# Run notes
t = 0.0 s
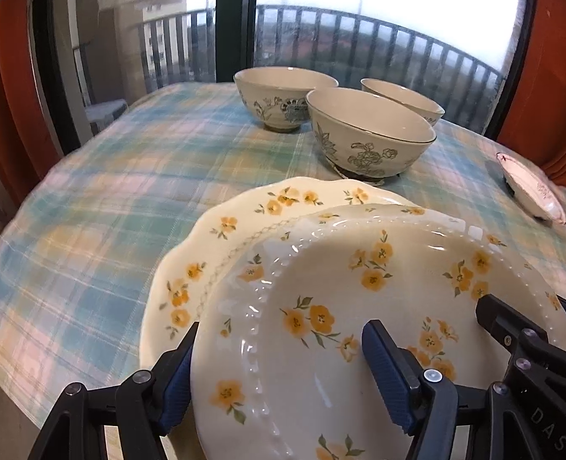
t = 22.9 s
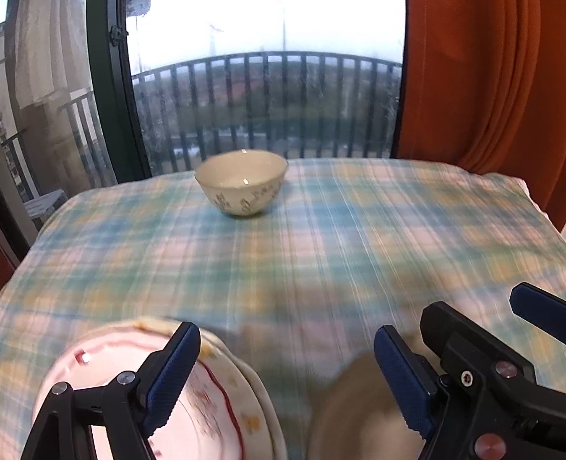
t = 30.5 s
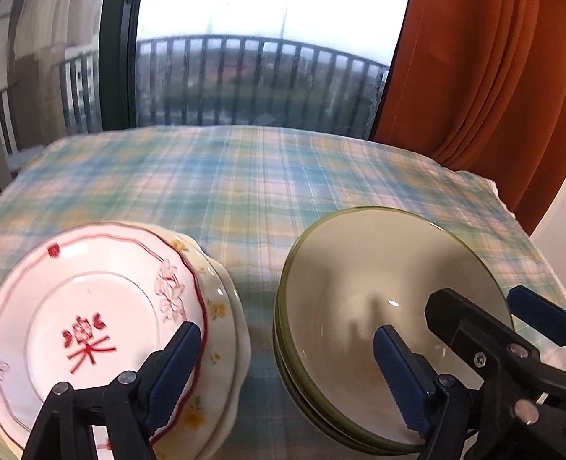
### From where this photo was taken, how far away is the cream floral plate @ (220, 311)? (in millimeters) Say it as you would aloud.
one hundred forty-two millimetres

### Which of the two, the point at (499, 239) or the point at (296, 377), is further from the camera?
the point at (499, 239)

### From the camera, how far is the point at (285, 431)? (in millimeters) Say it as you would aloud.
one hundred twenty-five millimetres

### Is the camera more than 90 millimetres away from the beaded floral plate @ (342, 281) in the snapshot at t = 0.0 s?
yep

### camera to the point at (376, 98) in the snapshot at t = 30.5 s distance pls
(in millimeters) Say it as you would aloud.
six hundred twenty-nine millimetres

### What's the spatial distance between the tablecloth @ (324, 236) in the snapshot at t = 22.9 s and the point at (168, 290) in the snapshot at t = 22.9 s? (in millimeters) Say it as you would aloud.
one hundred ninety-eight millimetres

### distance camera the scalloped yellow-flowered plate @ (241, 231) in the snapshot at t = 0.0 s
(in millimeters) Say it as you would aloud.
one hundred fifty-seven millimetres

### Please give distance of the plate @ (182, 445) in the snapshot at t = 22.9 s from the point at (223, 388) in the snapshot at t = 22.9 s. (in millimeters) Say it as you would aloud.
fifty-five millimetres

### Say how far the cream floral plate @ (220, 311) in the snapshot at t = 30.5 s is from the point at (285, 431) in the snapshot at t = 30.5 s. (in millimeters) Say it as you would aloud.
eighty-nine millimetres

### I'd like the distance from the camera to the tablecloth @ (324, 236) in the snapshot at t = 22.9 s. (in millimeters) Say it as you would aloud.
three hundred twenty-three millimetres

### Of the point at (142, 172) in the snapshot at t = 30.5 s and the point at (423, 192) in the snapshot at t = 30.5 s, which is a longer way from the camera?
the point at (423, 192) in the snapshot at t = 30.5 s

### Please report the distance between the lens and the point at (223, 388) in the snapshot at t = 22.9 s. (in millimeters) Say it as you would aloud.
one hundred thirty-eight millimetres

